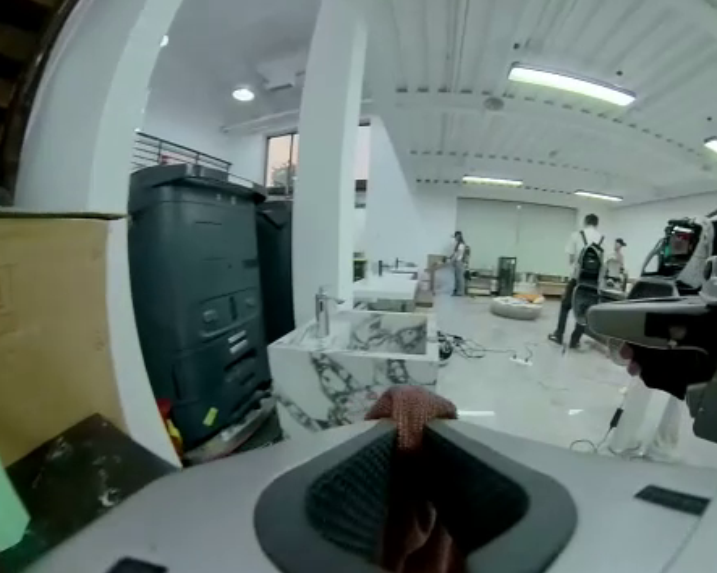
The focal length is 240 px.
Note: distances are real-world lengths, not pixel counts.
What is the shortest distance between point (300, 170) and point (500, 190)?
6.080m

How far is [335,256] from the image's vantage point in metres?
1.148

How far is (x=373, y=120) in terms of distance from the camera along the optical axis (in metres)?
6.107

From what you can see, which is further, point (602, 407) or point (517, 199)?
point (517, 199)

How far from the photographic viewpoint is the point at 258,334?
1.073 metres

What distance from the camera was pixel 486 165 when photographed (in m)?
4.172

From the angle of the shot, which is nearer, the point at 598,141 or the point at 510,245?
the point at 598,141

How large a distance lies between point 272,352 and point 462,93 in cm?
316.5

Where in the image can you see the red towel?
(407,407)

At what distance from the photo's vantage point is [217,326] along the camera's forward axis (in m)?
0.848

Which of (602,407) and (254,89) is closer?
(602,407)

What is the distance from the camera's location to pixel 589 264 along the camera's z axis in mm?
1911

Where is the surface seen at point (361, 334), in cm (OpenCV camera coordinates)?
(1.1, 20.3, 103.2)

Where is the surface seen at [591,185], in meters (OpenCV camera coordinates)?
(4.735, -2.242, 3.503)

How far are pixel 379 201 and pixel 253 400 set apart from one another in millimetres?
6060

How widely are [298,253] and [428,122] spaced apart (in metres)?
3.084

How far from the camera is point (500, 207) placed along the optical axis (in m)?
5.479

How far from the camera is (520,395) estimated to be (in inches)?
59.64
